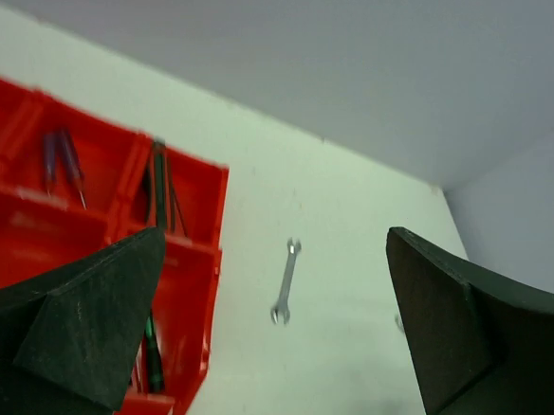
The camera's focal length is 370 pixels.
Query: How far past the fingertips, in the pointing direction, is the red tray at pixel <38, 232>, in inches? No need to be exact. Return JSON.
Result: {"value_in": 5}
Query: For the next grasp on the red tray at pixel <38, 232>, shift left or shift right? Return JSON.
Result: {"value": "left"}
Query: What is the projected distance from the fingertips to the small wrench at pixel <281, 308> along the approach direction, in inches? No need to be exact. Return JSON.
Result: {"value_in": 5}
